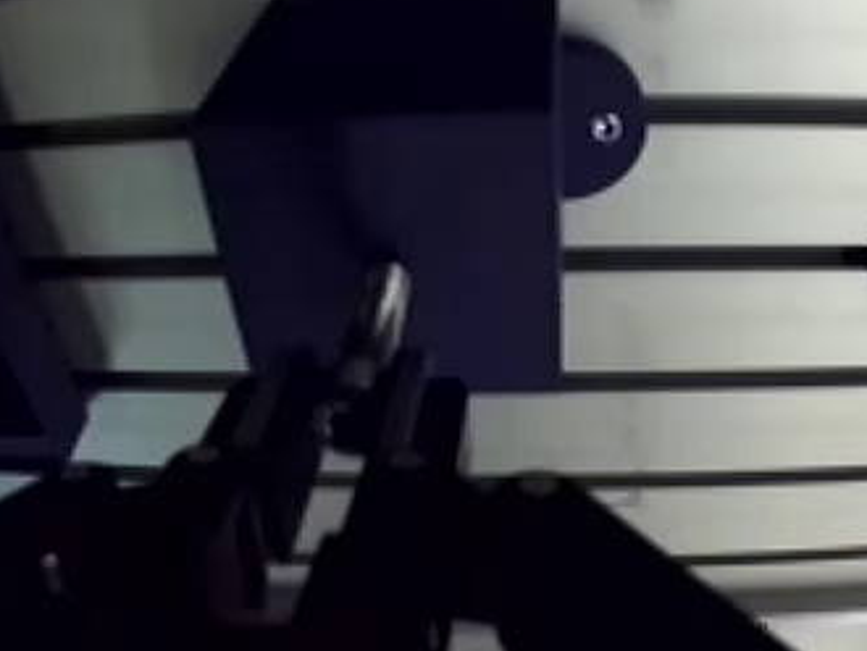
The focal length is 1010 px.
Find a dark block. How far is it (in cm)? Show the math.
Pixel: (374, 129)
Edges: (209, 192), (558, 187)
Span in the image = √((558 − 209)² + (192 − 187)²) = 349 px
Real span ≈ 7.3 cm
Distance from the camera = focal length × real span / span in the image = 1010 × 7.3 / 349 = 21.1 cm
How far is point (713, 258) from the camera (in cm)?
30.4
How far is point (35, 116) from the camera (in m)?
0.271
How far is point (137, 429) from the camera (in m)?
0.352
